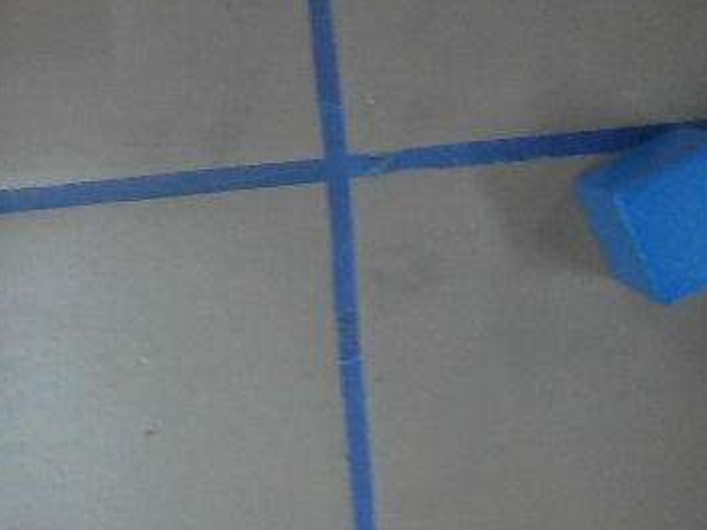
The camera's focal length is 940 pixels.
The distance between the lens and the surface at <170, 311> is 404 mm.
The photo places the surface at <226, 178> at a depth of 396 mm.
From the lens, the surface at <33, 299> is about 396 mm away.
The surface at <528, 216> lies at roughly 413 mm from the camera.
